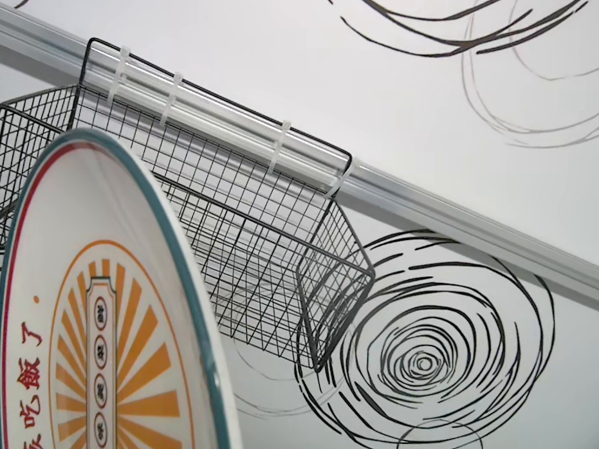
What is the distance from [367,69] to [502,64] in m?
0.128

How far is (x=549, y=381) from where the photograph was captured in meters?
0.596

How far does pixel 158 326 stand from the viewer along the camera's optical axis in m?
0.132

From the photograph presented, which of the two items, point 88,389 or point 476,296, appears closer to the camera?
point 88,389

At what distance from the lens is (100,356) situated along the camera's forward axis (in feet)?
0.479

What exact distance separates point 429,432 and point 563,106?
40.4 cm

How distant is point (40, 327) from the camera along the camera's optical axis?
0.156 meters

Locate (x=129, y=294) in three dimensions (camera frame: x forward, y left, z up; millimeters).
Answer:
(139, 58, -22)

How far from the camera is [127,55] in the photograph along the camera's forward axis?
1.216ft

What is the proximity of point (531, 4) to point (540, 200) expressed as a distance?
181mm

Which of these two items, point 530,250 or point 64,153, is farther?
point 530,250

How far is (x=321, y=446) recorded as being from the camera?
59.6 centimetres

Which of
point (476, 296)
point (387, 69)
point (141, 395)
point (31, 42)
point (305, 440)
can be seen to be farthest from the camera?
point (305, 440)

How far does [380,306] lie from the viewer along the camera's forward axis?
536 mm

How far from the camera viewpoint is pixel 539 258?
19.60 inches

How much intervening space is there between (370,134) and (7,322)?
0.371 metres

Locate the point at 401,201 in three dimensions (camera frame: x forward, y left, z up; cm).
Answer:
(45.6, -9.8, 2.0)

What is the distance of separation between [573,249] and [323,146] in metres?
0.311

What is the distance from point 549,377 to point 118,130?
0.589 meters

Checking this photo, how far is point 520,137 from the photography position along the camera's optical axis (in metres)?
0.479

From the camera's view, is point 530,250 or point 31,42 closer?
point 31,42

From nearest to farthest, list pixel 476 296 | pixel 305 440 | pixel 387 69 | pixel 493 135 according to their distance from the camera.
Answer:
pixel 387 69 → pixel 493 135 → pixel 476 296 → pixel 305 440

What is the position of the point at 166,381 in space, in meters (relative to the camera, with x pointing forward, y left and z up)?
(0.130, 0.043, -0.047)
